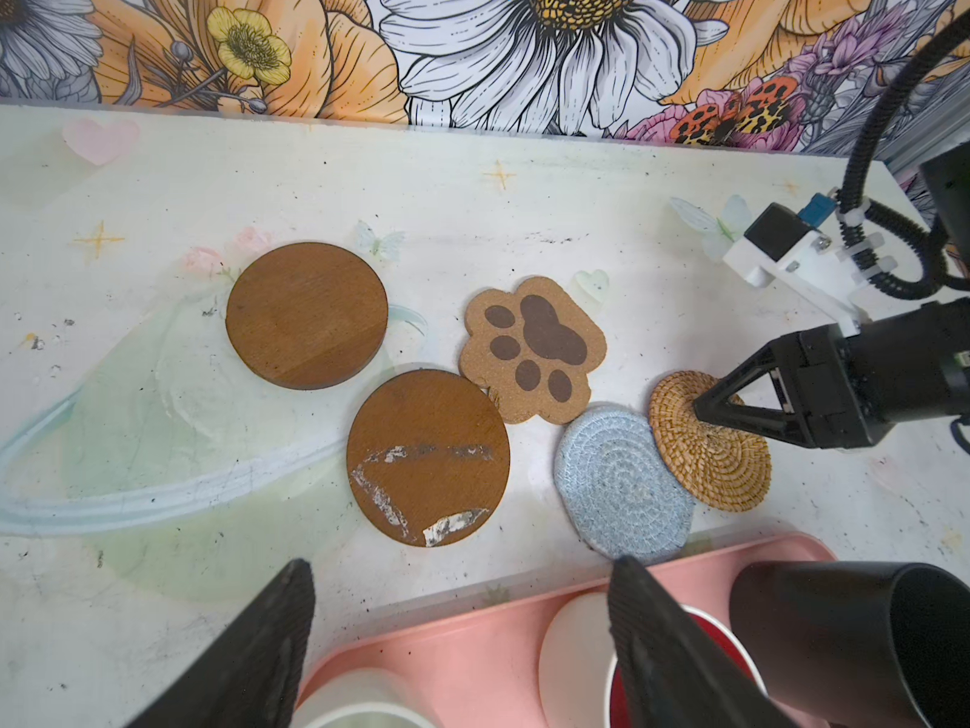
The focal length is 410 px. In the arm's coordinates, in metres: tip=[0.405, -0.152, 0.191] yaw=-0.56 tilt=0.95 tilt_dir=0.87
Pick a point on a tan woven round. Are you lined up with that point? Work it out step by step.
Tan woven round: pixel (716, 454)
Spot straight below the gripper: (403, 580)
Offset right in the picture ≈ 0.236 m
Offset up in the picture ≈ 0.079 m
Picture right, in the arm's axes = (cos(yaw), sin(yaw)) = (cos(-0.56), sin(-0.56)) = (0.847, -0.531)
Picture up, in the arm's axes = (-sin(yaw), cos(yaw)) = (0.531, 0.847)
Move = offset right × picture right + offset up × picture up = 0.236 × (0.847, -0.531) + 0.079 × (0.531, 0.847) = (0.242, -0.058) m
New position = tip + move = (0.405, -0.152) + (0.242, -0.058) = (0.647, -0.210) m
Length of the move = √(0.242² + (-0.058)²) = 0.249 m
Lined up (within 0.02 m)? 0.249 ≥ 0.02, so no
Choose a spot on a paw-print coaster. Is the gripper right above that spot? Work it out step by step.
Paw-print coaster: pixel (532, 349)
Spot straight below the gripper: (403, 580)
Offset right in the picture ≈ 0.093 m
Offset up in the picture ≈ 0.151 m
Picture right, in the arm's axes = (cos(yaw), sin(yaw)) = (cos(-0.56), sin(-0.56)) = (0.847, -0.531)
Picture up, in the arm's axes = (-sin(yaw), cos(yaw)) = (0.531, 0.847)
Move = offset right × picture right + offset up × picture up = 0.093 × (0.847, -0.531) + 0.151 × (0.531, 0.847) = (0.159, 0.079) m
New position = tip + move = (0.405, -0.152) + (0.159, 0.079) = (0.564, -0.073) m
Length of the move = √(0.159² + 0.079²) = 0.178 m
Lined up (within 0.02 m)? 0.178 ≥ 0.02, so no
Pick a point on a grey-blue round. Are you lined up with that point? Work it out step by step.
Grey-blue round: pixel (622, 480)
Spot straight below the gripper: (403, 580)
Offset right in the picture ≈ 0.156 m
Offset up in the picture ≈ 0.059 m
Picture right, in the arm's axes = (cos(yaw), sin(yaw)) = (cos(-0.56), sin(-0.56)) = (0.847, -0.531)
Picture up, in the arm's axes = (-sin(yaw), cos(yaw)) = (0.531, 0.847)
Move = offset right × picture right + offset up × picture up = 0.156 × (0.847, -0.531) + 0.059 × (0.531, 0.847) = (0.163, -0.033) m
New position = tip + move = (0.405, -0.152) + (0.163, -0.033) = (0.568, -0.185) m
Length of the move = √(0.163² + (-0.033)²) = 0.166 m
Lined up (within 0.02 m)? 0.166 ≥ 0.02, so no
